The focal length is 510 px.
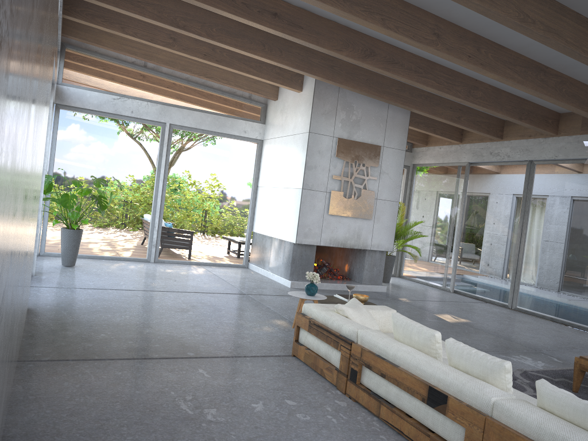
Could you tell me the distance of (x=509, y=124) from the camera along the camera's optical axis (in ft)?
31.5

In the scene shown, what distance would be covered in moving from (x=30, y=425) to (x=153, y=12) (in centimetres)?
562

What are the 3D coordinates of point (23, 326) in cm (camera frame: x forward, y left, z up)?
(439, 234, -91)

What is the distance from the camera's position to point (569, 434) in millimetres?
2350

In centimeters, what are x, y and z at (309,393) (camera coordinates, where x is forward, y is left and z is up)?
(391, -12, -132)

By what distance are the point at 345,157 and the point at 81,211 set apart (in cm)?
452

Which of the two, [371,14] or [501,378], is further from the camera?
[371,14]

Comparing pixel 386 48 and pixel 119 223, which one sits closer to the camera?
pixel 386 48

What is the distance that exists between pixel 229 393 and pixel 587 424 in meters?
2.29

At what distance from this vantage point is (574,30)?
528 centimetres

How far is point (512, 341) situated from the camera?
6.62m

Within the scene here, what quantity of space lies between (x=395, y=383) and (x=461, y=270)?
7.69m

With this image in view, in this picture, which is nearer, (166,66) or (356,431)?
(356,431)

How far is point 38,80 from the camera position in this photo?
2573 millimetres

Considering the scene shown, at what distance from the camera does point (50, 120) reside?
7047 mm

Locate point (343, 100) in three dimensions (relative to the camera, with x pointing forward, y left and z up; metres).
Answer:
(8.89, -0.86, 2.10)

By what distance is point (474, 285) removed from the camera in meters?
10.2

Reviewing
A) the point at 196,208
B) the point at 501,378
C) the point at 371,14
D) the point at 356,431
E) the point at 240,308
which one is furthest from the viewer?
the point at 196,208

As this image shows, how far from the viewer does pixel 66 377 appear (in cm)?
363

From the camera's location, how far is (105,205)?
308 inches

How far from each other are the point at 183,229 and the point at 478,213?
5.93 metres

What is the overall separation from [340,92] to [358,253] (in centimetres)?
303

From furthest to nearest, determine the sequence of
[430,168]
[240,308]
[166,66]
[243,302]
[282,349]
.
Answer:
1. [430,168]
2. [166,66]
3. [243,302]
4. [240,308]
5. [282,349]
